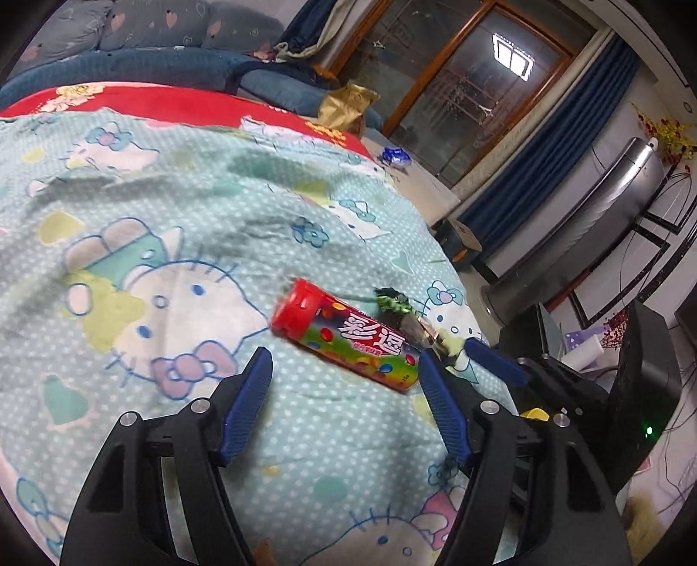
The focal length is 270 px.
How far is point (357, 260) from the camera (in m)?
0.199
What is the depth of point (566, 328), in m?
1.256
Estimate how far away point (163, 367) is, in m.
0.099
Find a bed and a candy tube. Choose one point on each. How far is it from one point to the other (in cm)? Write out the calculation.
Bed: pixel (130, 243), depth ≈ 11.6 cm
Candy tube: pixel (346, 342), depth ≈ 14.3 cm
Difference across the image ≈ 13.6 cm
Depth difference = 14.3 - 11.6 = 2.7 cm
Distance = √(difference across the image² + depth difference²) = √(13.6² + 2.7²) = 13.9 cm
